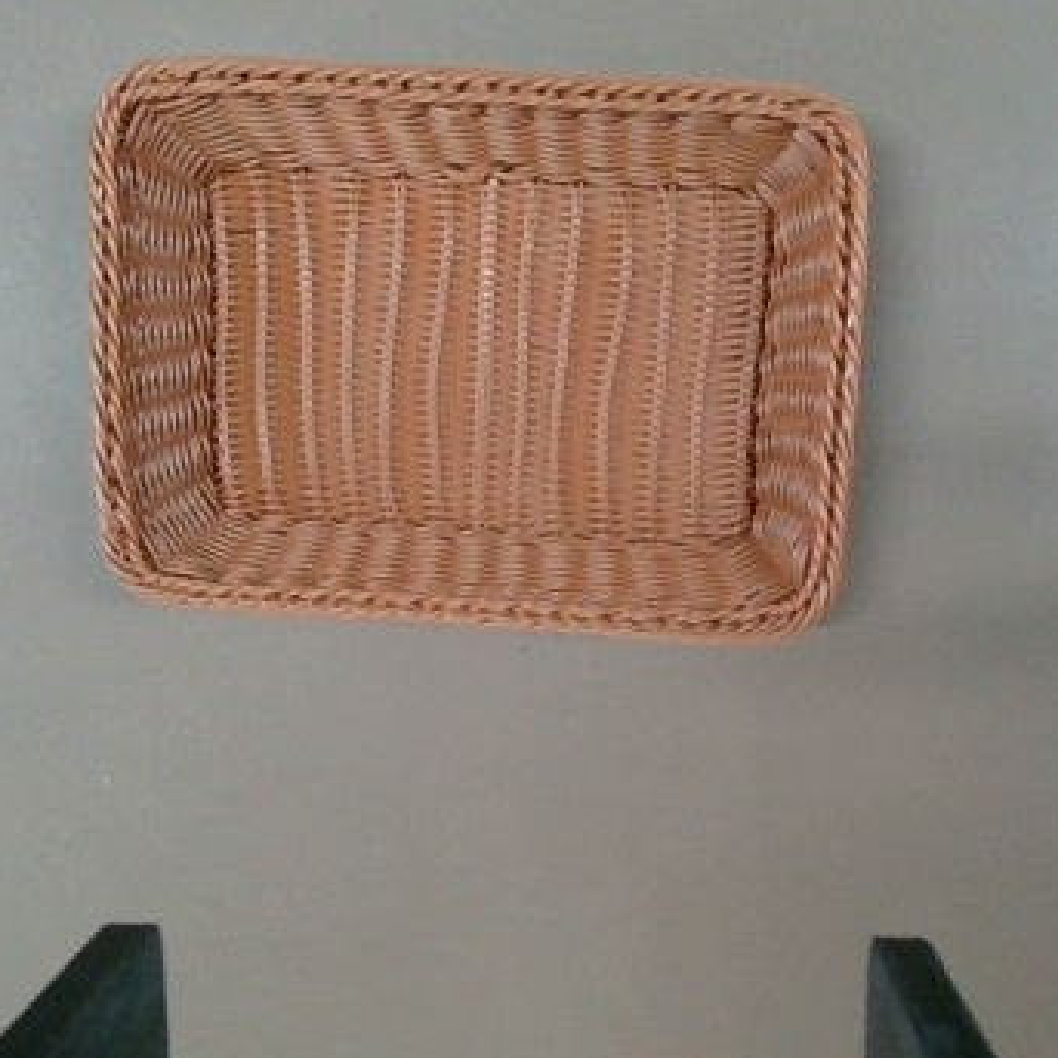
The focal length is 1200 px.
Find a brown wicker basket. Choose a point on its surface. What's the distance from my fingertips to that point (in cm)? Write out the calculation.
Where the fingertips would meet: pixel (517, 1002), depth ≈ 16.4 cm
Brown wicker basket: pixel (470, 343), depth ≈ 60.0 cm
Forward = object depth - fingertip depth = 60.0 - 16.4 = 43.6 cm
Right of the fingertips ≈ -5.1 cm
Down from the fingertips ≈ -16.5 cm
Total distance = √(forward² + right² + down²) = √(43.6² + (-5.1)² + (-16.5)²) = 46.9 cm
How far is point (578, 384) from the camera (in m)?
0.601
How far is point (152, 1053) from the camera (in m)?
0.150
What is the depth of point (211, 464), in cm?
61.7
